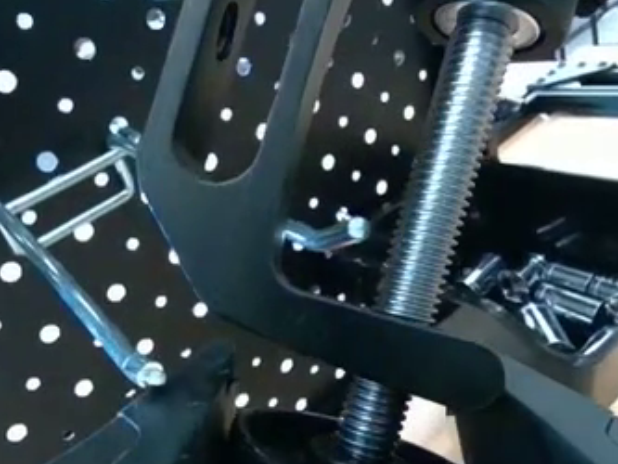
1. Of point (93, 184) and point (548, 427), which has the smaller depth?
Point (548, 427).
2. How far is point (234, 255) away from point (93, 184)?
~127 mm.
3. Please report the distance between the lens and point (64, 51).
~176 mm.
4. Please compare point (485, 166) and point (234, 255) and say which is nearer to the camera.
Point (234, 255).
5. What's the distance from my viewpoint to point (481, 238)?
~300 mm.
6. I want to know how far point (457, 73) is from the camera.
~84 mm.
